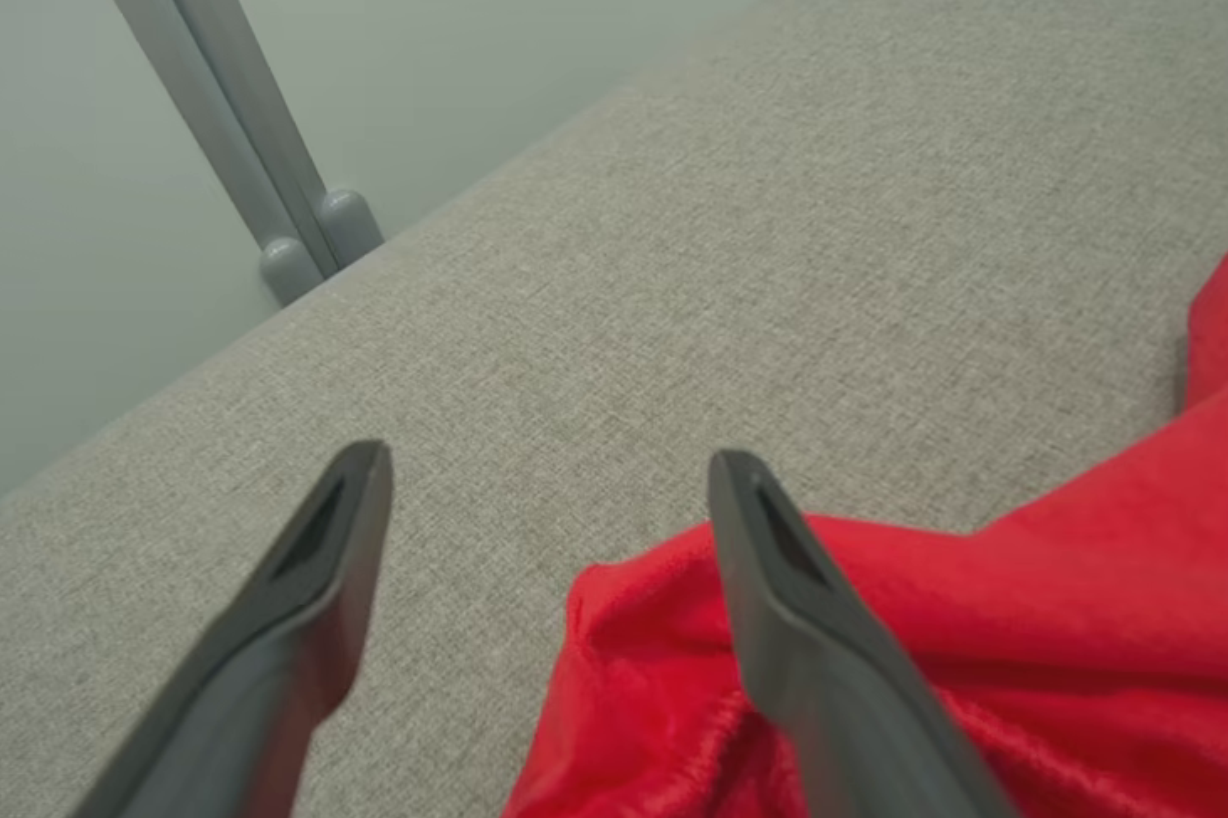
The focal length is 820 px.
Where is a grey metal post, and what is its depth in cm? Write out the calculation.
Position in the image: (214, 73)
Edge pixels: (159, 78), (250, 27)
Size in the image = sqrt((250 - 159)^2 + (78 - 27)^2) = 104 px
Actual size ≈ 6.7 cm
Distance from the camera = focal length * actual size / size in the image = 820 * 6.7 / 104 = 52.8 cm
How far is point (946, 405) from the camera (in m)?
0.202
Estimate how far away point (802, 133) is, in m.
0.296
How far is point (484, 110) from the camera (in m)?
0.662
